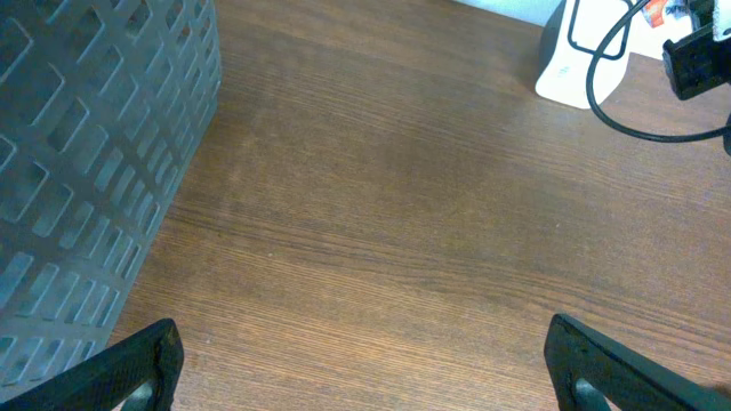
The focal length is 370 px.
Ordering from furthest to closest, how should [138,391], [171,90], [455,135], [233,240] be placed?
[455,135]
[233,240]
[171,90]
[138,391]

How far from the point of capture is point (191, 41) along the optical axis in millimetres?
281

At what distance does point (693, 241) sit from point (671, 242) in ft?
0.106

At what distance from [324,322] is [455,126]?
274 mm

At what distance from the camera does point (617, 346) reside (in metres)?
0.076

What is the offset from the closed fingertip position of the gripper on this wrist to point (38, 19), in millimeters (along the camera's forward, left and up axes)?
(48, 126, 106)

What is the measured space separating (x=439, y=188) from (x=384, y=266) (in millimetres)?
111

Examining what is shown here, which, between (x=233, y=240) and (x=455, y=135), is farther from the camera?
(x=455, y=135)

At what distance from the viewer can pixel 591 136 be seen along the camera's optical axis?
47.7 centimetres

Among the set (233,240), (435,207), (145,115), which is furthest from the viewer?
(435,207)

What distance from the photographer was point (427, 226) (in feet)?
1.297

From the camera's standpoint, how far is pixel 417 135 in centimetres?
43.8

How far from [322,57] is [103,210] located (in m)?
0.320

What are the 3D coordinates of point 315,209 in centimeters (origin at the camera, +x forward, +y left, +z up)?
(38.4, 5.2, -0.3)

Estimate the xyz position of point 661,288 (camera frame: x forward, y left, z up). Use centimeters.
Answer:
(40.6, -32.7, -9.0)

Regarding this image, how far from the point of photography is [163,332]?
0.087 meters

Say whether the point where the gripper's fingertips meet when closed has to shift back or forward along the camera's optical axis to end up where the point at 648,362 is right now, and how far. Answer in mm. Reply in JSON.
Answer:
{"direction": "back", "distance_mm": 25}

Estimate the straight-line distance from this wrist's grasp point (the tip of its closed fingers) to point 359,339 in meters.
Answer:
0.262

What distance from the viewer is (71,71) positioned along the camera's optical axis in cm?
16.8

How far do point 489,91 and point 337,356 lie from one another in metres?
0.371

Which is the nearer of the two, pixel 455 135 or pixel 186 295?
pixel 186 295

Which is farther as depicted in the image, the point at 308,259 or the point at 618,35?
the point at 618,35

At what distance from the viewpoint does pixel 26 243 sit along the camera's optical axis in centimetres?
17.2

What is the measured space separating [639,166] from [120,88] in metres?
0.555

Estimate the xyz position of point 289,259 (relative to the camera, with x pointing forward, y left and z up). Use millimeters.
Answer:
(361, 75, -51)

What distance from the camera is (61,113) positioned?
0.554 ft

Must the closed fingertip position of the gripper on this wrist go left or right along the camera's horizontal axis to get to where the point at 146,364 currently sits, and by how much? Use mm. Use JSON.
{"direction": "left", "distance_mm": 47}
